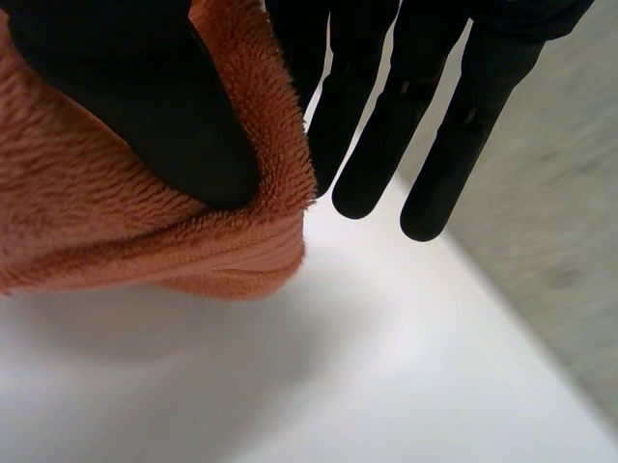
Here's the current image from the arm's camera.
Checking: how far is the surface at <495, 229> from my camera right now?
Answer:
471 millimetres
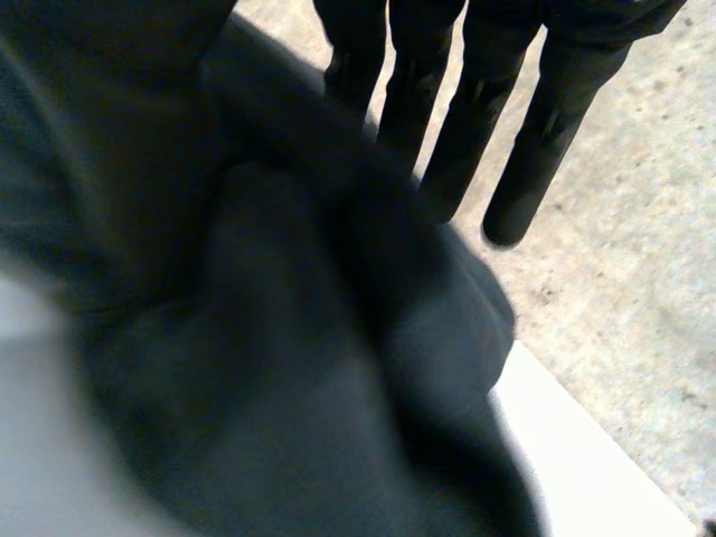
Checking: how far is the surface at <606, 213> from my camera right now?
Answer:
575 millimetres
